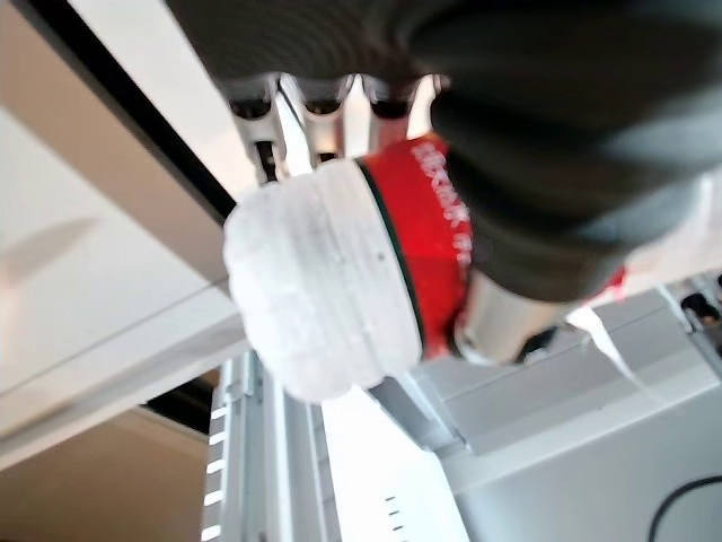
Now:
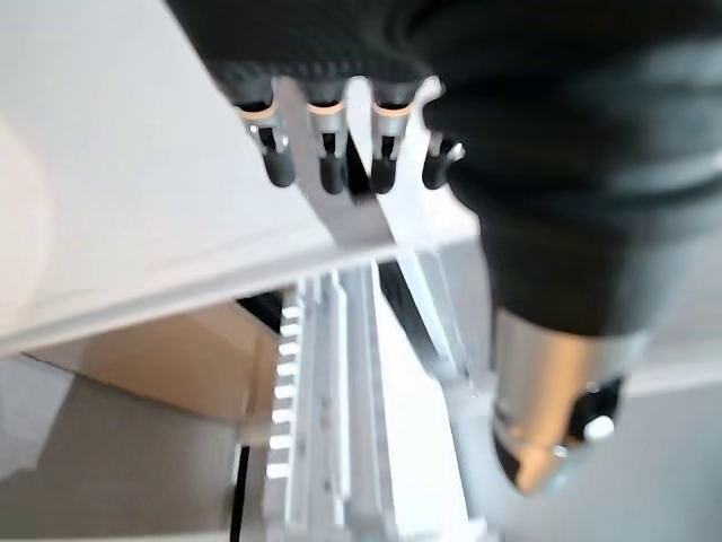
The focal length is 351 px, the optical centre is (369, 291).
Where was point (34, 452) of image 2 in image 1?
out of view
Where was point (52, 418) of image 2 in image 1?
out of view
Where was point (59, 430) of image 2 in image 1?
out of view
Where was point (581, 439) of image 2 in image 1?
on the gripper
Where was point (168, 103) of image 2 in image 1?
out of view
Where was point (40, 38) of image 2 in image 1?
out of view
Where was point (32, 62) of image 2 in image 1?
out of view
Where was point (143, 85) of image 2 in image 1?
out of view
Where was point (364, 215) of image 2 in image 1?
hidden
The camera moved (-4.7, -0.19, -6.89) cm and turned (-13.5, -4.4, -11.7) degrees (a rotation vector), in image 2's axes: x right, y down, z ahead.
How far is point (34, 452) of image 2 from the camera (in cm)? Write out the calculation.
Same point in image 1: out of view, so can't triangulate
Estimated depth ≈ 70.3 cm
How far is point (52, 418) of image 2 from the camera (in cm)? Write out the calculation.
Same point in image 1: out of view, so can't triangulate
Estimated depth ≈ 74.7 cm
